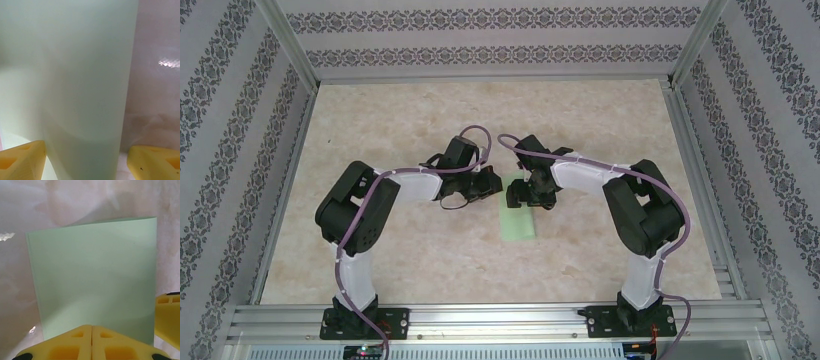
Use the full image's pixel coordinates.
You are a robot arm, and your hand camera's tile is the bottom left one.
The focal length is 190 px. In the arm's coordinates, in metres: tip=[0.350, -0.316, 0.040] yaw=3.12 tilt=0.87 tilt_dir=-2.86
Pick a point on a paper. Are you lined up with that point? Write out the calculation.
Paper: at (94, 270)
Spot straight below the gripper: (71, 323)
Gap right in the picture ≈ 0.011 m
Gap up in the picture ≈ 0.030 m
Picture right, in the arm's axes = (cos(yaw), sin(yaw)) = (cos(3.12), sin(3.12)) = (-1.000, 0.022)
Picture up, in the arm's axes = (-sin(yaw), cos(yaw)) = (-0.022, -1.000)
Move = gap right × picture right + gap up × picture up = 0.011 × (-1.000, 0.022) + 0.030 × (-0.022, -1.000) = (-0.012, -0.030) m
Target = tip + move = (0.350, -0.316) + (-0.012, -0.030) = (0.338, -0.346) m
Distance to move = √((-0.012)² + (-0.030)²) = 0.032 m
Lined up (within 0.02 m)? 0.032 ≥ 0.02, so no
